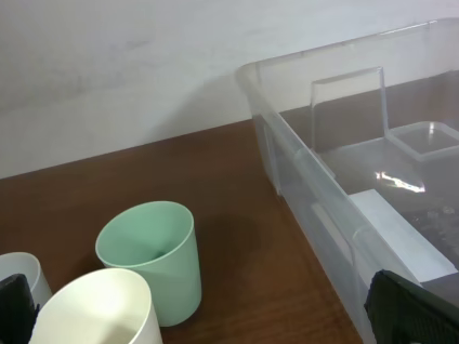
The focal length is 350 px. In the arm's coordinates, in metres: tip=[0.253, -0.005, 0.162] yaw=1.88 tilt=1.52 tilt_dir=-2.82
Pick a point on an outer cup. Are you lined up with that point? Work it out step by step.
Outer cup: at (96, 325)
Where the gripper would land if it went straight down: below the image
Offset right in the image: about -0.106 m
Offset up in the image: about 0.100 m
Image right, in the arm's axes = (cos(yaw), sin(yaw)) = (cos(1.88), sin(1.88)) = (-0.304, 0.953)
Image up, in the arm's axes = (-sin(yaw), cos(yaw)) = (-0.953, -0.304)
Move = offset right * image right + offset up * image up = -0.106 * (-0.304, 0.953) + 0.100 * (-0.953, -0.304) = (-0.063, -0.131) m
New position = tip + move = (0.253, -0.005) + (-0.063, -0.131) = (0.190, -0.136) m
Distance to move = sqrt((-0.063)^2 + (-0.131)^2) = 0.145 m
Lined up (within 0.02 m)? 0.145 >= 0.02, so no
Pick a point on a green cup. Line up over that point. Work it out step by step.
Green cup: at (146, 238)
Where the gripper would land if it went straight down: below the image
Offset right in the image: about -0.078 m
Offset up in the image: about 0.181 m
Image right, in the arm's axes = (cos(yaw), sin(yaw)) = (cos(1.88), sin(1.88)) = (-0.304, 0.953)
Image up, in the arm's axes = (-sin(yaw), cos(yaw)) = (-0.953, -0.304)
Move = offset right * image right + offset up * image up = -0.078 * (-0.304, 0.953) + 0.181 * (-0.953, -0.304) = (-0.149, -0.129) m
New position = tip + move = (0.253, -0.005) + (-0.149, -0.129) = (0.104, -0.134) m
Distance to move = sqrt((-0.149)^2 + (-0.129)^2) = 0.197 m
Lined up before moving (within 0.02 m)? 0.197 >= 0.02, so no
